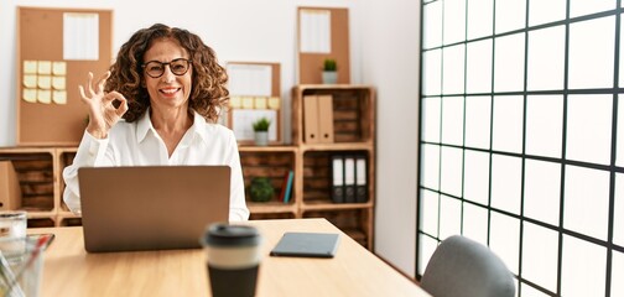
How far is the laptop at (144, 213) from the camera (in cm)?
151.6
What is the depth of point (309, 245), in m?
1.670
